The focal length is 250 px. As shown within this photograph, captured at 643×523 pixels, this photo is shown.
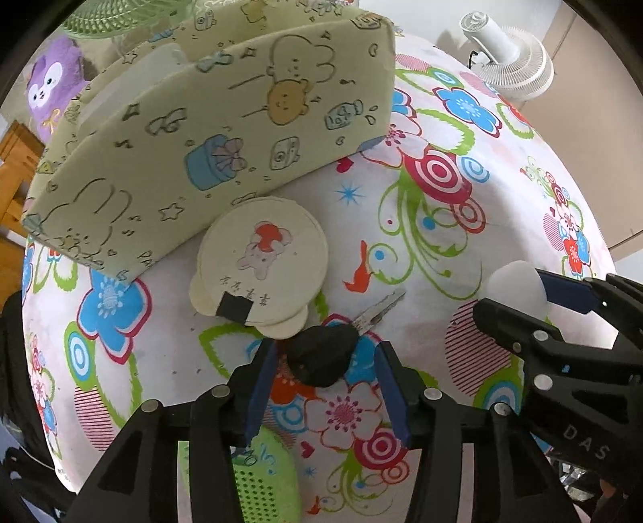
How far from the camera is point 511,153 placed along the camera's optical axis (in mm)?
167

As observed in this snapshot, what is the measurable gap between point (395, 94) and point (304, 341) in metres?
0.229

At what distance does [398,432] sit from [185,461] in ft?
0.409

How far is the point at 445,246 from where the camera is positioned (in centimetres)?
14.1

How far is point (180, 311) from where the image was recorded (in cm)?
12.8

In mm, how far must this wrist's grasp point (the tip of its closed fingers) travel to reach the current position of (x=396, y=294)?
49

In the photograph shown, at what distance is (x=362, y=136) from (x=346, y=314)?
4.22 inches

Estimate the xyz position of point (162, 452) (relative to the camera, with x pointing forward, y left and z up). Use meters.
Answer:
(0.049, 0.048, -0.052)

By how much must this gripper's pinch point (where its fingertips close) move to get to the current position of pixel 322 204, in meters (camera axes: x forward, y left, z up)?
(0.015, 0.001, 0.081)

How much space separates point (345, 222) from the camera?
14.3 cm

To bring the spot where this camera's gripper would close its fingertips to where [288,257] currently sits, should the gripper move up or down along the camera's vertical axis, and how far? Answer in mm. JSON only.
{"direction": "up", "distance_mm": 47}

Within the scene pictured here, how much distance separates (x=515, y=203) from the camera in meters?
0.151

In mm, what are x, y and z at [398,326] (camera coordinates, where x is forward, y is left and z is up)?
(128, -41, -25)

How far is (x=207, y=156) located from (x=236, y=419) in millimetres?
103

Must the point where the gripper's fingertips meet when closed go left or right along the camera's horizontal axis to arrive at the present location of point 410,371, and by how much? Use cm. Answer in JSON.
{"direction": "right", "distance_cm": 3.5}

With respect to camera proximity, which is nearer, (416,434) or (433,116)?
(416,434)

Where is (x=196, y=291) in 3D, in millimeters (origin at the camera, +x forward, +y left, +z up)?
(124, 71, -6)

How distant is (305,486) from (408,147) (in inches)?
9.34

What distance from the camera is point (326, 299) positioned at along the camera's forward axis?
131 mm

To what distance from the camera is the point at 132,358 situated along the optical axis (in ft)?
0.393

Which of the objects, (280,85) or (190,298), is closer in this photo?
(280,85)

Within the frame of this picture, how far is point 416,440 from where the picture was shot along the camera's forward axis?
0.061 metres

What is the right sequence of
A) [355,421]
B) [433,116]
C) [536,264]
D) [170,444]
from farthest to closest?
1. [433,116]
2. [536,264]
3. [355,421]
4. [170,444]

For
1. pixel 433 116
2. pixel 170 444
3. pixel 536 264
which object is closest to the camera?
pixel 170 444

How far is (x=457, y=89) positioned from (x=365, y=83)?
0.213 metres

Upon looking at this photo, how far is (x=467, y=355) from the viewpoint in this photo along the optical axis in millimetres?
124
